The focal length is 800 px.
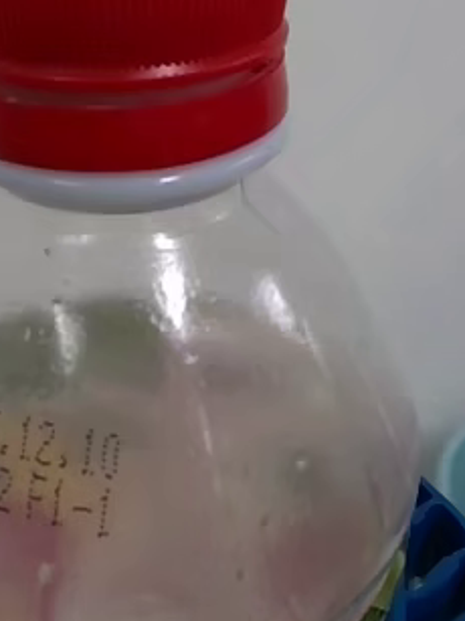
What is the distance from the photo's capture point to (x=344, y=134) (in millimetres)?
302

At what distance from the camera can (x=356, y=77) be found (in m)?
0.292

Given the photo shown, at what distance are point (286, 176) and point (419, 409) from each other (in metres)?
0.154

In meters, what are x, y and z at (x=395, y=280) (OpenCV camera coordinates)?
(0.069, -0.014, 0.351)

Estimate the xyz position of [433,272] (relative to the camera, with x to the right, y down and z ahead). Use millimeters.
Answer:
(87, -18, 357)

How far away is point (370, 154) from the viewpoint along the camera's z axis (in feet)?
1.022

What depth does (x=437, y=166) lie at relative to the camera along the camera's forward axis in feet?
1.080

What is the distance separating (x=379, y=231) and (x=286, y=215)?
0.052 meters

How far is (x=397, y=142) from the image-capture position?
314 mm

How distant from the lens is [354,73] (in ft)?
0.955

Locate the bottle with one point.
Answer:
[144, 448]

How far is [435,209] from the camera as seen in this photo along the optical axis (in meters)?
0.340

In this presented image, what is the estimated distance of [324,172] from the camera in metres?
0.307
